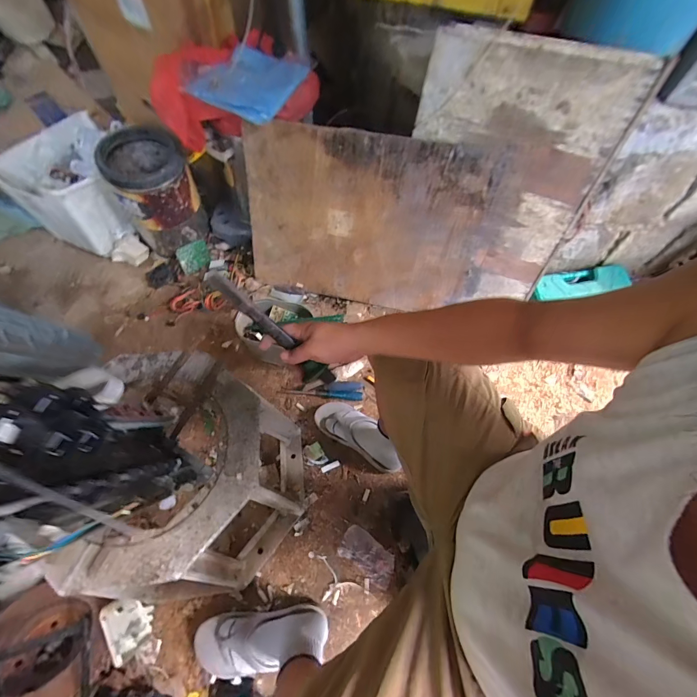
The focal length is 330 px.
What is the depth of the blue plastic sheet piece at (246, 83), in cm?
94.0
